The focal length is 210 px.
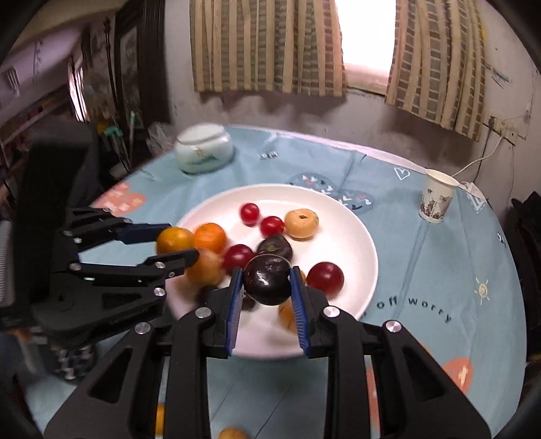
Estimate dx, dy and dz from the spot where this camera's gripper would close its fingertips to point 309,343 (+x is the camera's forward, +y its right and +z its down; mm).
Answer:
(-69, 13, 5)

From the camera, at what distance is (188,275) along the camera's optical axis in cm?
20.1

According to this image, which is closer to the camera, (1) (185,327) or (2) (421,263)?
(1) (185,327)

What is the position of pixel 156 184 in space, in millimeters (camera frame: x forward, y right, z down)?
(404, -243, -79)

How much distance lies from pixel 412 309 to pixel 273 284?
19.7cm

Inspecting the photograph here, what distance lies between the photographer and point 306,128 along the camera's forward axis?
0.996 metres

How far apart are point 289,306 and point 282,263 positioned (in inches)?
2.92

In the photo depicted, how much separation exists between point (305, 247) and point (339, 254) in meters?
0.046

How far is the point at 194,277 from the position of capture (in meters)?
0.201

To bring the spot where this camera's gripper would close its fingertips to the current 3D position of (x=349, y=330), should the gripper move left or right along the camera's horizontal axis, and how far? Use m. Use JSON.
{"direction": "right", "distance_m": 0.027}

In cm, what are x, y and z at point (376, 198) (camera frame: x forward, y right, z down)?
(34.2, 19.9, -4.1)

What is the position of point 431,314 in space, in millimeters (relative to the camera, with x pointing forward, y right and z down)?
(174, 197, 114)

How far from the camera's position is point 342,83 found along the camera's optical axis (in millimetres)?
744

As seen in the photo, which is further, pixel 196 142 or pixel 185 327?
pixel 196 142

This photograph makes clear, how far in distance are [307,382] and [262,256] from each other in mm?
135

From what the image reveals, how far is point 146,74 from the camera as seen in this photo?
100.7cm

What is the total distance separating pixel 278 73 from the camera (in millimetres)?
760

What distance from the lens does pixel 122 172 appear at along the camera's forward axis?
1.759 meters

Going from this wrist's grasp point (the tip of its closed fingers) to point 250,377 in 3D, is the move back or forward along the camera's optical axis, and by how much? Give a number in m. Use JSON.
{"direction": "forward", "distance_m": 0.022}

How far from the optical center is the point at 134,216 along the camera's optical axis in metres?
0.327

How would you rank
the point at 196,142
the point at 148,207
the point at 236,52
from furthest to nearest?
the point at 236,52, the point at 196,142, the point at 148,207

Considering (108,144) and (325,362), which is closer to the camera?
(325,362)

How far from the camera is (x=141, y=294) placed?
0.312 ft

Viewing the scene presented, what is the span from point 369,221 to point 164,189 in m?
0.390

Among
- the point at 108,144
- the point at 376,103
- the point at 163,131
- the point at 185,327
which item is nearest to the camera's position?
the point at 185,327

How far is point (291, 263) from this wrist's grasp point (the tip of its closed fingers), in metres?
0.123

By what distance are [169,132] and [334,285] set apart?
1142 mm
